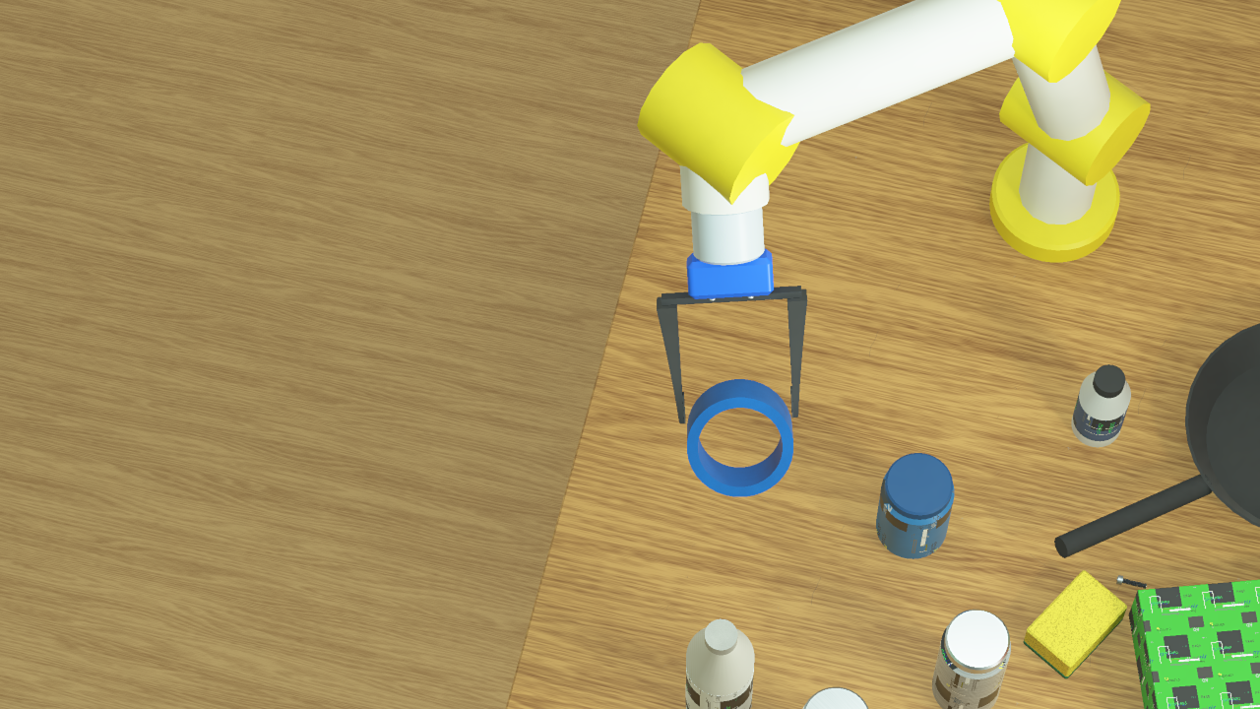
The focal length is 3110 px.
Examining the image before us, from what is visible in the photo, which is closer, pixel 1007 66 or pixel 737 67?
pixel 737 67

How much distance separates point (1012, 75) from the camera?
327.9 cm

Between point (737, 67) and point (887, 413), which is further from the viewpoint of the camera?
point (887, 413)

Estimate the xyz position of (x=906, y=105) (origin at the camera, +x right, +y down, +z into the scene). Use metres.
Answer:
(0.290, -0.261, 3.265)

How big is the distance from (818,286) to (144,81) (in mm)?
1196

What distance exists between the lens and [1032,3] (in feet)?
8.647

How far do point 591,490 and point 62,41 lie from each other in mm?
1293

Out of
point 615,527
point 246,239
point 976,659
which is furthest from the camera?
point 246,239

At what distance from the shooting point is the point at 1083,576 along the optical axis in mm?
2997

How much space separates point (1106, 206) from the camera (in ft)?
10.405

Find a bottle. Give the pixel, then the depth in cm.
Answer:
[1101, 407], 302.1 cm

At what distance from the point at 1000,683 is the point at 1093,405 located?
29.7 cm

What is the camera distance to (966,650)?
2.860 metres

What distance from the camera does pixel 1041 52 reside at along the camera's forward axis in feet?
8.673

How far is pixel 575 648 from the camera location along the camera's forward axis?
118.58 inches

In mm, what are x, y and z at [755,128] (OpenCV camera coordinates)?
(107, -192, 2649)

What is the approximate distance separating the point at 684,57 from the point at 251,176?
4.481 ft

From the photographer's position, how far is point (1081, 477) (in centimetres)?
308.2

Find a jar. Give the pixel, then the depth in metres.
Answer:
(914, 506), 2.948 metres
